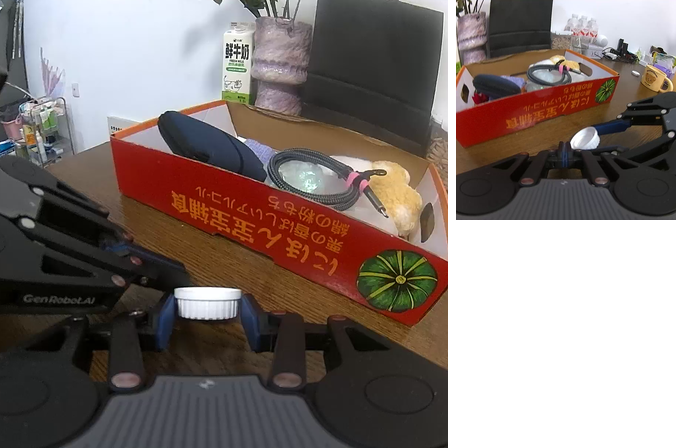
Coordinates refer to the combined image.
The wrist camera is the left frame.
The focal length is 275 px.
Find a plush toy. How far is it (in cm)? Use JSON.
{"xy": [395, 190], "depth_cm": 23.2}
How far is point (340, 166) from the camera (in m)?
0.237
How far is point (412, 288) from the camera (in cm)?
14.8
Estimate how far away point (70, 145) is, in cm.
161.2
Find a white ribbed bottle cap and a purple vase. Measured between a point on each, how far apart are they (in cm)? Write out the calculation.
White ribbed bottle cap: pixel (207, 302), depth ≈ 14.0 cm
Purple vase: pixel (281, 61), depth ≈ 45.9 cm
Offset in the image plane ≈ 41.3 cm
Depth offset = 45.9 - 14.0 = 31.9 cm
Straight-line distance = √(offset in the image plane² + depth offset²) = √(41.3² + 31.9²) = 52.2 cm
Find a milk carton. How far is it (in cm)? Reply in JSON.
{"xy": [237, 68], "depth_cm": 55.9}
